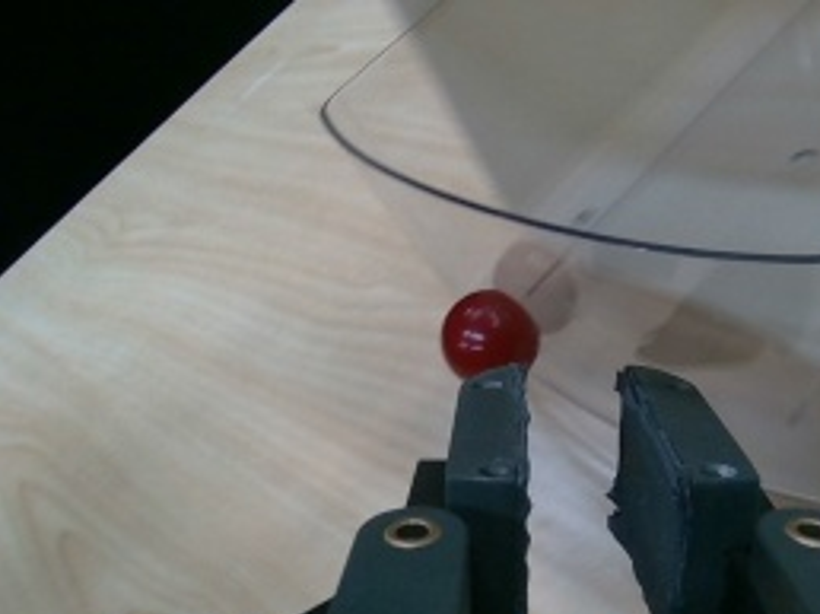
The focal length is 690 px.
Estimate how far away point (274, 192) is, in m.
0.327
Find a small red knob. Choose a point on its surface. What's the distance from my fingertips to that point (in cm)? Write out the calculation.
Where the fingertips would meet: pixel (571, 421), depth ≈ 11.2 cm
Small red knob: pixel (491, 335), depth ≈ 16.0 cm
Ahead = object depth − fingertip depth = 16.0 − 11.2 = 4.8 cm
Right of the fingertips ≈ -1.5 cm
Down from the fingertips ≈ -1.7 cm
Distance = √(ahead² + right² + down²) = √(4.8² + (-1.5)² + (-1.7)²) = 5.3 cm
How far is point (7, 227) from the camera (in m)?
0.465
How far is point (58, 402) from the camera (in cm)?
29.5
